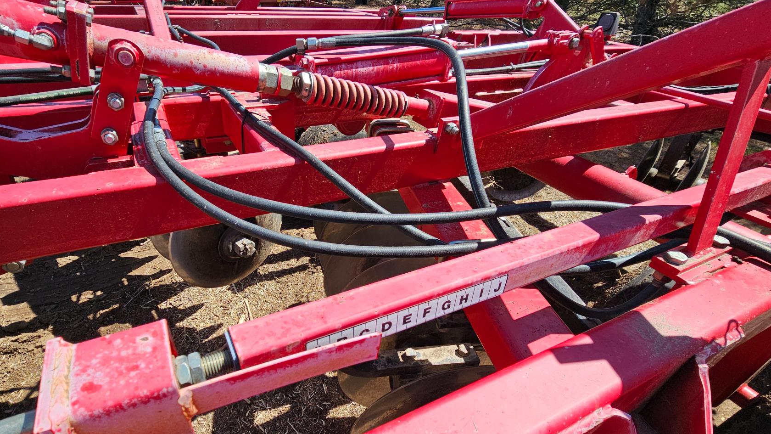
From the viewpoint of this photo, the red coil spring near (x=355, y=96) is 119 cm away.
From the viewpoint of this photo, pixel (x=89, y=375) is 64 cm away.
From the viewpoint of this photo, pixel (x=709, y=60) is 83 cm away.
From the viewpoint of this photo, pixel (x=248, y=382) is 68 cm away.
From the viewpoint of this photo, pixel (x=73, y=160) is 113 cm away.
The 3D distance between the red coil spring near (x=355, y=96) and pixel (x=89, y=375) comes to 83 cm.
